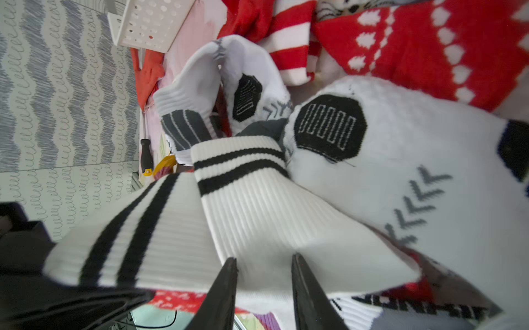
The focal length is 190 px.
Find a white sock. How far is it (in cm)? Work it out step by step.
Location: (414, 162)
Opposite edges: (396, 240), (477, 108)
Size in the image = sqrt((477 - 396)^2 + (240 - 108)^2) = 155 px
Physical size ≈ 7.8 cm
Distance from the camera = focal length * physical size / size in the image = 190 * 7.8 / 155 = 9.6 cm
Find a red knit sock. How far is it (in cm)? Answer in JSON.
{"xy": [449, 48], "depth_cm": 10.6}
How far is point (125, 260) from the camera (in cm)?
10.0
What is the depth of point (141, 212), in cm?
11.5
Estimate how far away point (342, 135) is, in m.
0.118
